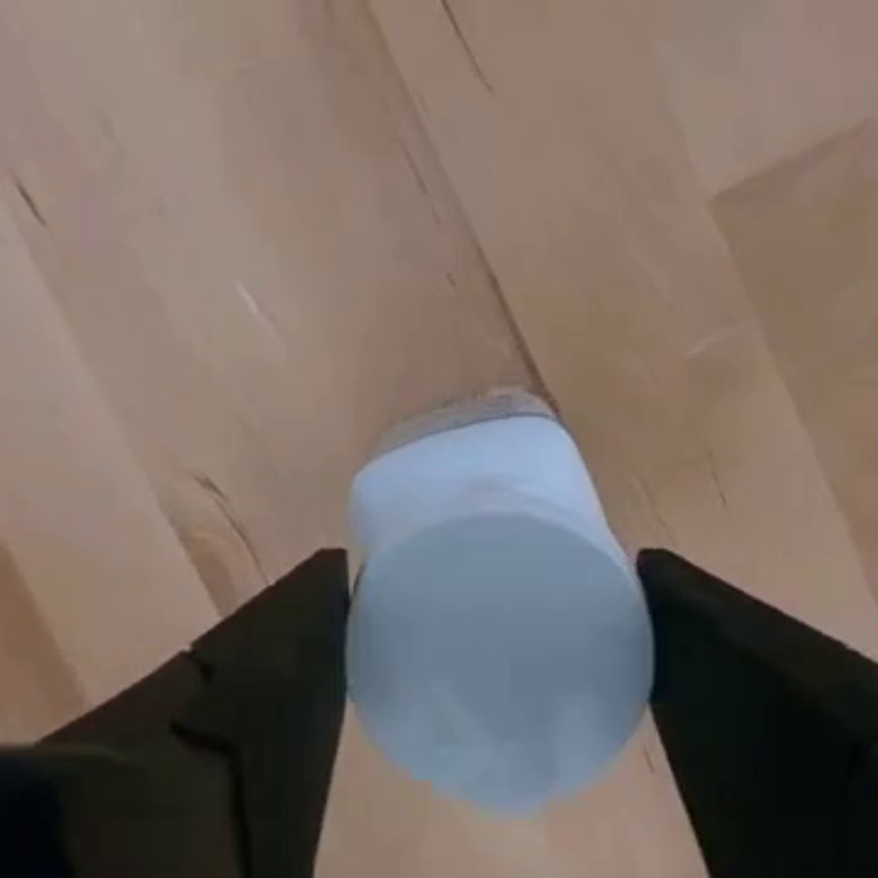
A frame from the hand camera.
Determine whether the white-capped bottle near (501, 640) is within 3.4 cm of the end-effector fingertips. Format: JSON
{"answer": true}
